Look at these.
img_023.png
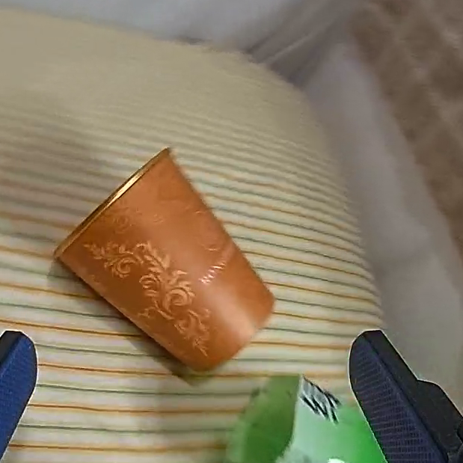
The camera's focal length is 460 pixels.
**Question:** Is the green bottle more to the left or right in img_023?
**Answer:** right

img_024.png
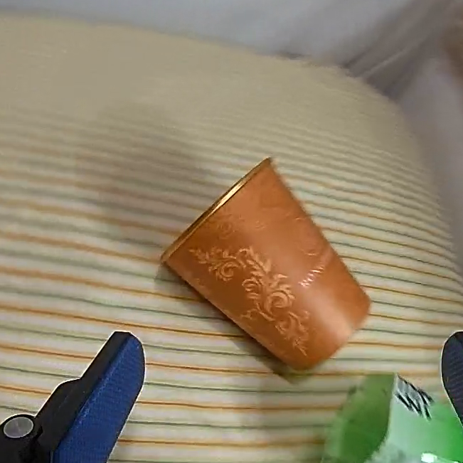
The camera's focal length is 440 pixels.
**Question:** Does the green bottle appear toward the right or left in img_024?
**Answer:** right

